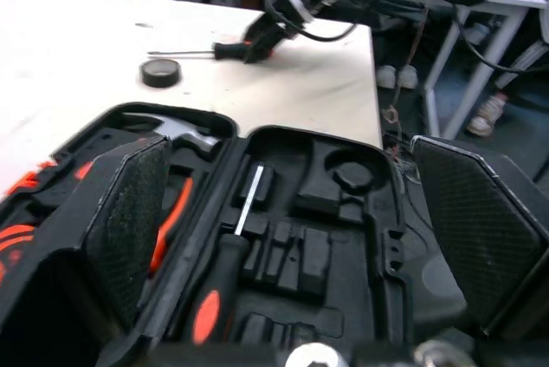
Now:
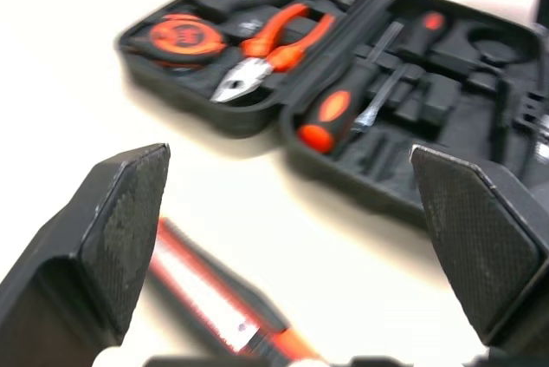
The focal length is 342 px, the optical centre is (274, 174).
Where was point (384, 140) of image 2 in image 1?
[272, 326]
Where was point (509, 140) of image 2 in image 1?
[385, 292]
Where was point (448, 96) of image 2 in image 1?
[321, 258]
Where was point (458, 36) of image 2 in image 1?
[319, 172]
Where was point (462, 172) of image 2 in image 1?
on the gripper
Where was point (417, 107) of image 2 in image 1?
[296, 272]
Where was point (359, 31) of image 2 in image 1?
[221, 194]
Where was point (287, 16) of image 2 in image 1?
hidden
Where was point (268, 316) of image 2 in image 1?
out of view
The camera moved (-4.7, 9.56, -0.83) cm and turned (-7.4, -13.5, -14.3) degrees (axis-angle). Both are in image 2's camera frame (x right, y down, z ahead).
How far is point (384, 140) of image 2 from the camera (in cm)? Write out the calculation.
Match in image 1: (272, 326)
Lens distortion: small
With the camera's turn undone = (272, 326) rotated by (7.4, 13.5, 14.3) degrees = (320, 283)
Disparity in y = 283 - 140 = 143 px
Pixels from centre = 283 - 174 = 109 px
Depth = (focal length * move down - pixels from centre * move ahead) / disparity = (342 * 9.56 - 109 * (-0.83)) / 143 = (3269.52 - (-90.47)) / 143 = 3359.99 / 143 = 23.5 cm
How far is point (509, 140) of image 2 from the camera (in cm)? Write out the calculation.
Match in image 1: (385, 292)
Lens distortion: small
With the camera's turn undone = (385, 292) rotated by (7.4, 13.5, 14.3) degrees = (445, 289)
Disparity in y = 289 - 140 = 149 px
Pixels from centre = 289 - 174 = 115 px
Depth = (focal length * move down - pixels from centre * move ahead) / disparity = (342 * 9.56 - 115 * (-0.83)) / 149 = (3269.52 - (-95.45)) / 149 = 3364.97 / 149 = 22.6 cm
